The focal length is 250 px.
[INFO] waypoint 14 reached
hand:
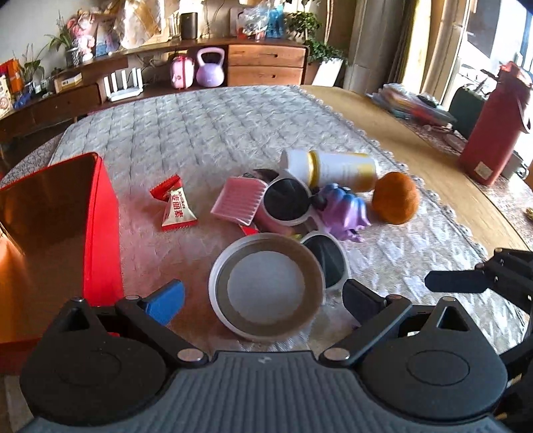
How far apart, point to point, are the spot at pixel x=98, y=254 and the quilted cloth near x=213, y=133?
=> 260 mm.
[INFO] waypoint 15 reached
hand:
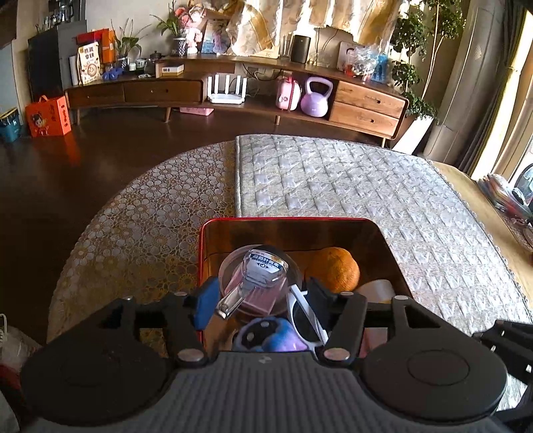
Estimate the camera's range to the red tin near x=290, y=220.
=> 243 mm.
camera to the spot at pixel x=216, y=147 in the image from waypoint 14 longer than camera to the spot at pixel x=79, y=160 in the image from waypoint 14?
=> Yep.
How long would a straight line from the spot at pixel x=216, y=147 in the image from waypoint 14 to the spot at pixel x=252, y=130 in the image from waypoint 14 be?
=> 73 mm.
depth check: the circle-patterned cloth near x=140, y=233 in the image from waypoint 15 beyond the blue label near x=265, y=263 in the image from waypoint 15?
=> Yep.
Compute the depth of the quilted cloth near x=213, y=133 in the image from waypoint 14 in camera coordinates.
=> 349 mm.
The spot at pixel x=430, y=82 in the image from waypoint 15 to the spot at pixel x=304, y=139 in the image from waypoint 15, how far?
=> 1710 mm.
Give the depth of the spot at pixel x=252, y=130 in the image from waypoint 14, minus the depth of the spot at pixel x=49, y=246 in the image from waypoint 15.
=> -430 mm.
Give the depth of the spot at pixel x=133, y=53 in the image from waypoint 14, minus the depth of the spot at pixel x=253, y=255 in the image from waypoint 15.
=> 937 mm.
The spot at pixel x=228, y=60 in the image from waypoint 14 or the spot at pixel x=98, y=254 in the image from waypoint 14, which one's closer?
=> The spot at pixel x=98, y=254 in the image from waypoint 14.
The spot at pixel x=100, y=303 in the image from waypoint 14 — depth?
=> 122 mm.
